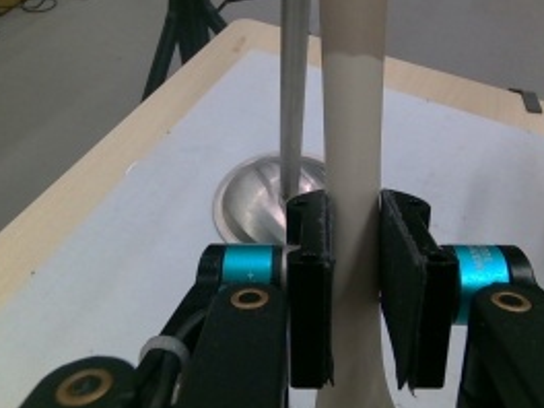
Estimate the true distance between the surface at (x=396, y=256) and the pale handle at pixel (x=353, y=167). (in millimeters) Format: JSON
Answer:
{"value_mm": 21}
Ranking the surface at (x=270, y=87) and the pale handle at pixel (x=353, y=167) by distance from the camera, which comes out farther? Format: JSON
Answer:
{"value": "surface at (x=270, y=87)"}
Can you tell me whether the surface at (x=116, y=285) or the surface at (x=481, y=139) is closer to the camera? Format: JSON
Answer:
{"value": "surface at (x=116, y=285)"}
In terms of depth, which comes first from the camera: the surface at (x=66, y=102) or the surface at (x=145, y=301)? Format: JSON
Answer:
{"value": "surface at (x=145, y=301)"}
